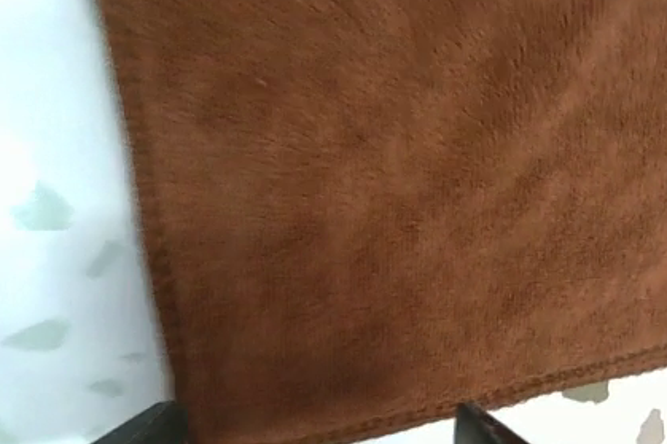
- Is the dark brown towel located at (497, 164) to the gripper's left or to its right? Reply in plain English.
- Relative to the end effector, the dark brown towel located at (497, 164) falls on the right.
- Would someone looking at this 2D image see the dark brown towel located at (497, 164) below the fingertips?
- No.
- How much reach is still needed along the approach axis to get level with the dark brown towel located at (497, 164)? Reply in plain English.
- The approach-axis offset between the TCP and the dark brown towel located at (497, 164) is 0.04 meters.
